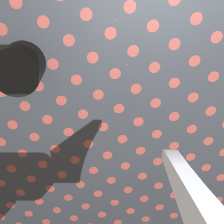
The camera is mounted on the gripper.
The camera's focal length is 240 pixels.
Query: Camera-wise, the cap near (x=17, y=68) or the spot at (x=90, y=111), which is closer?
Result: The cap near (x=17, y=68)
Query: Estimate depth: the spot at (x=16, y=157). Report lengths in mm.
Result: About 227 mm
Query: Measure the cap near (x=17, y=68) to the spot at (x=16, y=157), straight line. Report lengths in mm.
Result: About 106 mm
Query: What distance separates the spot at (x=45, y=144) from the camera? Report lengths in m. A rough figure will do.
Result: About 0.22 m
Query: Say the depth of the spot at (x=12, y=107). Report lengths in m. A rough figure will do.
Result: About 0.20 m
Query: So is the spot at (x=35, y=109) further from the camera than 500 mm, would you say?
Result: Nope
